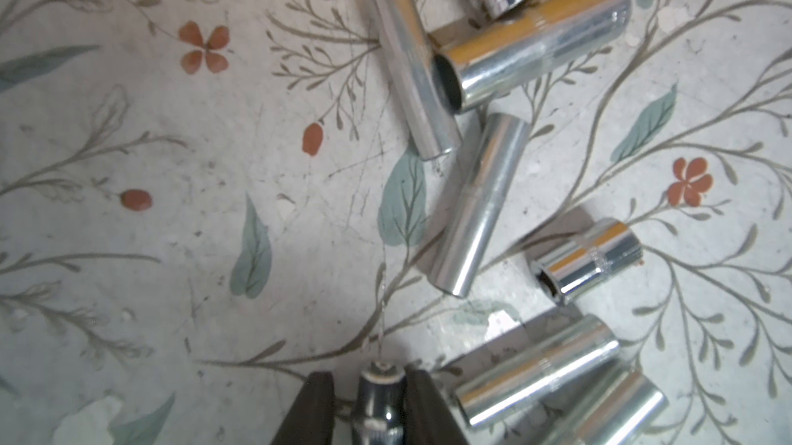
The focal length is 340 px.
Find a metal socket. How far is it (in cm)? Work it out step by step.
Location: (469, 230)
Opposite edges: (445, 292), (512, 116)
Apparent size = √((512 - 445)² + (292 - 116)²) = 188 px
Physical size ≈ 5.0 cm
Distance = focal length × physical size / apparent size = 340 × 5.0 / 188 = 9.0 cm
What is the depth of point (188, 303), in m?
0.094
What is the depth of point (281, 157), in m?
0.094
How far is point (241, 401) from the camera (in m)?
0.095
